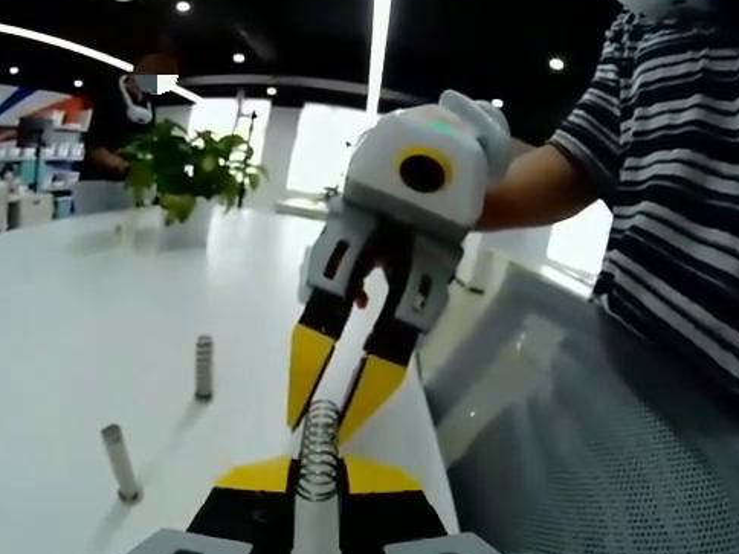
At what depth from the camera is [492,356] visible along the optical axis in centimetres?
31.7

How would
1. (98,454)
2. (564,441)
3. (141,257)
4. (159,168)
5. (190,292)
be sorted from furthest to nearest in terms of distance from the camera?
(159,168)
(141,257)
(190,292)
(564,441)
(98,454)

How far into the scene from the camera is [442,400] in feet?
1.106

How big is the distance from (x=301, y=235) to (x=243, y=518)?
1.229m

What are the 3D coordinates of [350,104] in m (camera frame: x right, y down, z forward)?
(-0.212, -2.694, 4.543)

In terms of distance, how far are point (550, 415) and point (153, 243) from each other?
87.0 centimetres

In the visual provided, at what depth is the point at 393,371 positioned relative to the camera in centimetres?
15.0

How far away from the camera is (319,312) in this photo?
0.157 meters

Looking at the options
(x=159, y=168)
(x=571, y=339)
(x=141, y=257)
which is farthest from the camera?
(x=159, y=168)

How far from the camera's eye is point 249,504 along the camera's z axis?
0.065 metres

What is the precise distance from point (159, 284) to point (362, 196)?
430 mm

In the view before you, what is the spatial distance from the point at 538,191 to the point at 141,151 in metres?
0.842

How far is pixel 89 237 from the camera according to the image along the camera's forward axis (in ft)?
2.093

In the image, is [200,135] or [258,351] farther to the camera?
[200,135]

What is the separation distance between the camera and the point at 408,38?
9.535 feet

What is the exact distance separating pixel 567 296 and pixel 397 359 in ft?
0.700

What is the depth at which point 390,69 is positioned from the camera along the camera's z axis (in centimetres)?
365.0

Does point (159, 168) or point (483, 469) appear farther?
point (159, 168)

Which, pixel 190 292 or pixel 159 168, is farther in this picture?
pixel 159 168

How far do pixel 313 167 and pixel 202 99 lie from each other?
229.5cm

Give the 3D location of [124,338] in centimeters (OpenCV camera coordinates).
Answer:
(-26.6, 6.2, 27.5)

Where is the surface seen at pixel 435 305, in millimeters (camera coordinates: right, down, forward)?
(36, 15, 173)

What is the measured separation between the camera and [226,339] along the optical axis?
1.118ft
